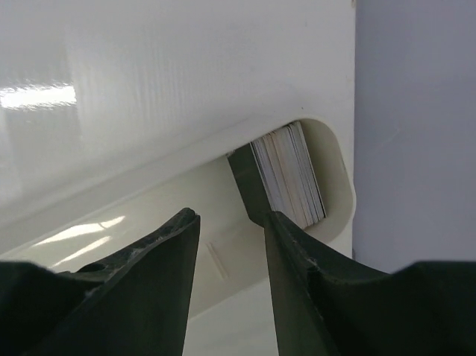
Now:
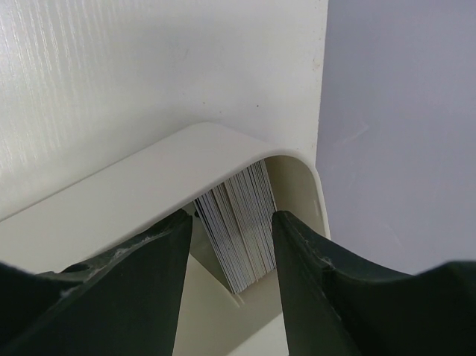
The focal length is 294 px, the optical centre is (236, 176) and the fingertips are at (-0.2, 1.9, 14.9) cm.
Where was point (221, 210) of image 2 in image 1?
[271, 160]
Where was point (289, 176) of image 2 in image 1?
[319, 141]
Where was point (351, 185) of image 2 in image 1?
[387, 179]
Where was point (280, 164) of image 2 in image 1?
[313, 132]
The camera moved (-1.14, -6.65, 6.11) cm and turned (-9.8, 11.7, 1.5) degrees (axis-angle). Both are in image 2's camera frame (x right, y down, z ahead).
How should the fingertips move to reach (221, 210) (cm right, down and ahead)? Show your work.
Match in image 1: (271, 160)
Lens distortion: small
With the camera's turn undone = (271, 160) rotated by (9.8, -11.7, -1.5) degrees = (210, 108)
Disparity in y = 108 - 210 = -102 px
Pixels from centre = 108 - 176 = -68 px
Depth = (focal length * move down - pixels from centre * move ahead) / disparity = (294 * (-6.65) - (-68) * 6.11) / (-102) = (-1955.1 - (-415.48)) / (-102) = -1539.62 / (-102) = 15.1 cm
Right of the camera = (x - centre x) * depth / focal length = (221 - 236) * 15.1 / 294 = -0.8 cm
Down from the camera = (y - centre y) * depth / focal length = (210 - 176) * 15.1 / 294 = 1.7 cm
From the fingertips = (right, down, depth) - fingertips = (-0.8, 1.7, 15.1) - (-0.2, 1.9, 14.9) = (-0.6, -0.2, 0.2) cm
Would closing now pinch that exact spot? yes
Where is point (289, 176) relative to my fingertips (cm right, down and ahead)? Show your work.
Match in image 1: (319, 141)
Lens distortion: small
With the camera's turn undone = (319, 141) rotated by (9.8, -11.7, -1.5) degrees = (257, 89)
Disparity in y = 89 - 176 = -87 px
Pixels from centre = 89 - 176 = -87 px
Depth = (focal length * move down - pixels from centre * move ahead) / disparity = (294 * (-6.65) - (-87) * 6.11) / (-87) = (-1955.1 - (-531.57)) / (-87) = -1423.53 / (-87) = 16.4 cm
Right of the camera = (x - centre x) * depth / focal length = (289 - 236) * 16.4 / 294 = 3.0 cm
Down from the camera = (y - centre y) * depth / focal length = (176 - 176) * 16.4 / 294 = 0.0 cm
From the fingertips = (right, down, depth) - fingertips = (3.0, 0.0, 16.4) - (-0.2, 1.9, 14.9) = (3.2, -1.9, 1.5) cm
Would closing now pinch that exact spot? no
